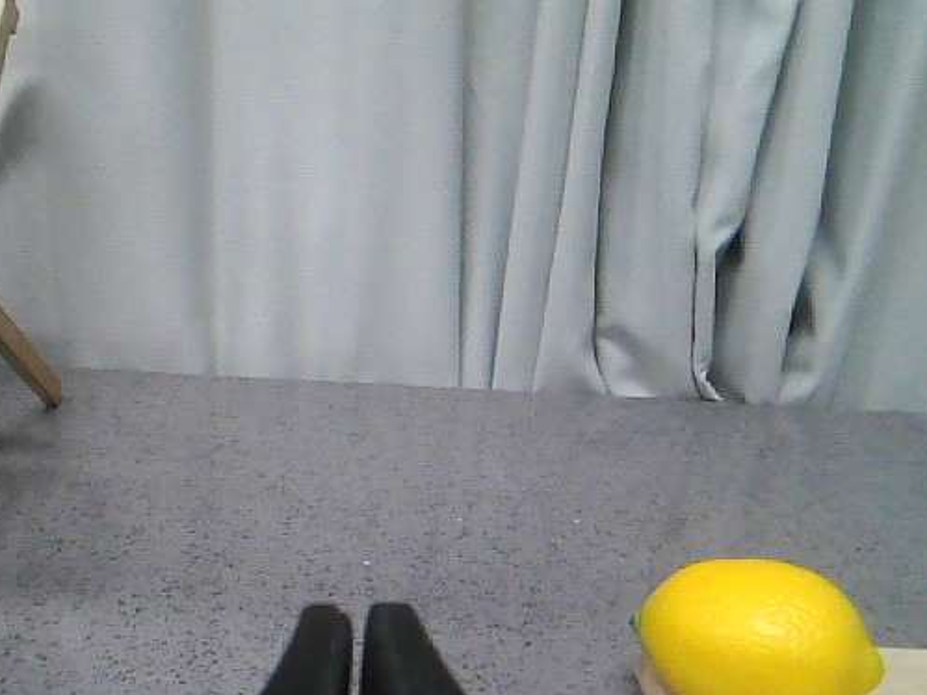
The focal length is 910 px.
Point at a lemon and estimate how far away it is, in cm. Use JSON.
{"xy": [760, 642], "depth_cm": 34.7}
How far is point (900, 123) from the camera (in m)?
0.634
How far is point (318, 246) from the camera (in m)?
0.690
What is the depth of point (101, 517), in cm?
53.2
